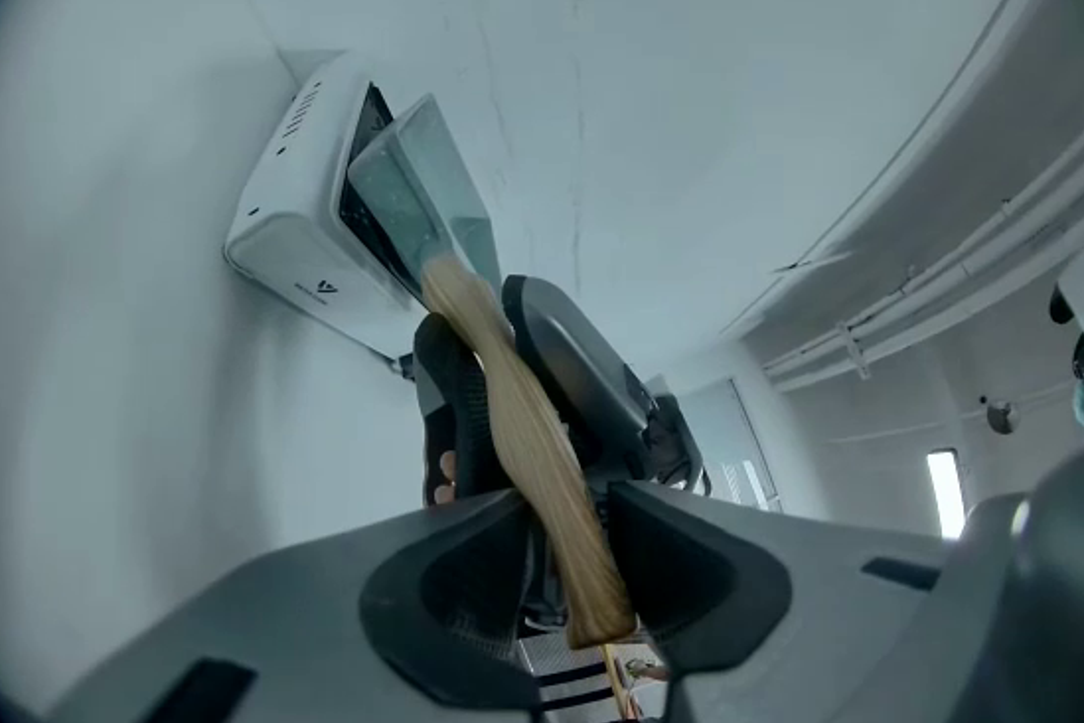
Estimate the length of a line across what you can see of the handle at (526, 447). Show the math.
Physical span ≈ 2.4 cm
Opposite edges: (498, 459), (566, 431)
Span in the image = √((566 - 498)² + (459 - 431)²) = 74 px
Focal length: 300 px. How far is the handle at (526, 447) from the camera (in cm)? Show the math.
Depth = focal length · physical span / span in the image = 300 · 2.4 / 74 = 9.7 cm
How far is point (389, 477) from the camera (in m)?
0.263
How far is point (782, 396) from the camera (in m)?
2.112
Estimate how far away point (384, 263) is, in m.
0.203
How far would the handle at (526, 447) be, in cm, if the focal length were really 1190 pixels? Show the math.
Depth = focal length · physical span / span in the image = 1190 · 2.4 / 74 = 38.6 cm
